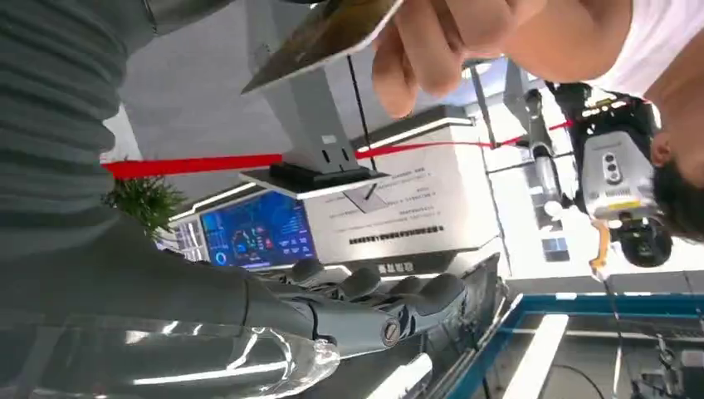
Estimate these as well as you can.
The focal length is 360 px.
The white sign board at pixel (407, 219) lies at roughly 600 cm from the camera.
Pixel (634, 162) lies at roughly 149 cm from the camera.
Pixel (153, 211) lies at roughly 261 cm from the camera.
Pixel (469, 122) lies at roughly 604 cm from the camera.
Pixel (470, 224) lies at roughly 545 cm from the camera.
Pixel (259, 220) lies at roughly 754 cm from the camera.
